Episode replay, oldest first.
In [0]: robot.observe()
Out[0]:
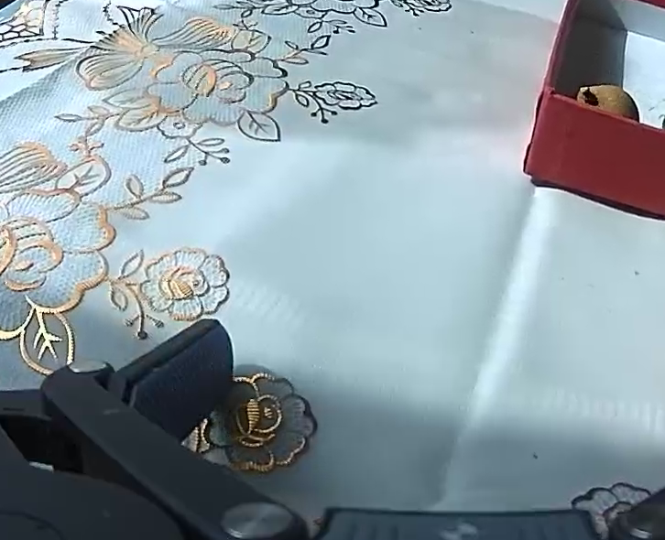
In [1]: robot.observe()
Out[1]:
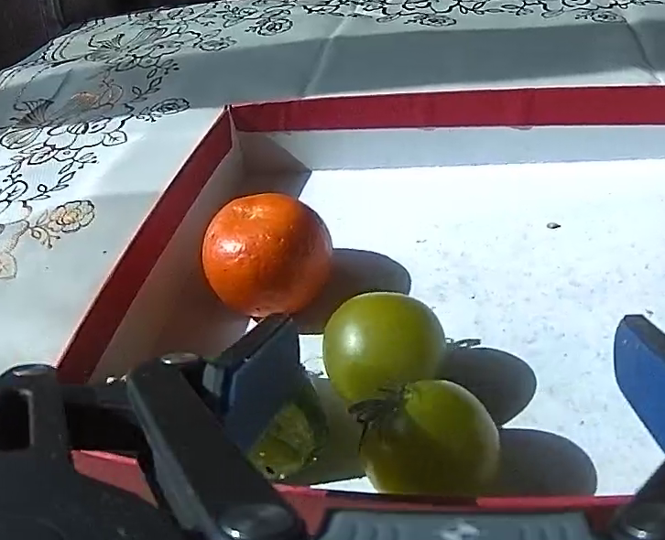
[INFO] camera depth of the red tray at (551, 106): 27 cm.
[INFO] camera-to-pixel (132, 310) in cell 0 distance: 18 cm.
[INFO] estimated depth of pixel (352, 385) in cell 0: 17 cm.
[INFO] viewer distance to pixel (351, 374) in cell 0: 17 cm.
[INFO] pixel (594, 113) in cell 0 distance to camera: 21 cm.
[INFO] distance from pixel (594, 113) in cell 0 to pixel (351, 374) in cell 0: 12 cm.
